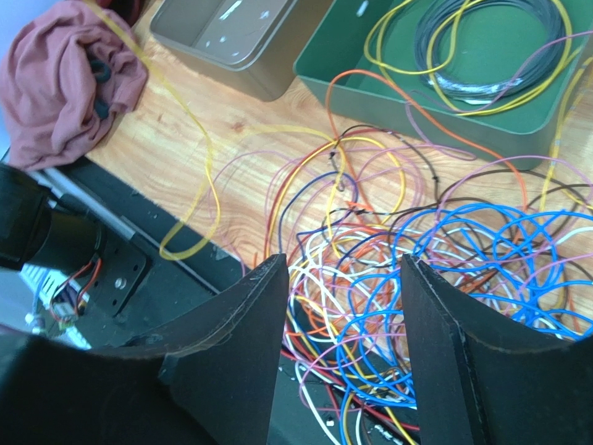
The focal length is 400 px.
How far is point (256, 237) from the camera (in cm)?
37.1
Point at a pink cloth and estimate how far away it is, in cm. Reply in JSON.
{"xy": [48, 88], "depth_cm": 51.1}
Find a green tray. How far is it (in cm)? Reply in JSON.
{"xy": [501, 33], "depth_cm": 33.2}
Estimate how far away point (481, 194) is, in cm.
29.9
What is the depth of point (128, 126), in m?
0.511
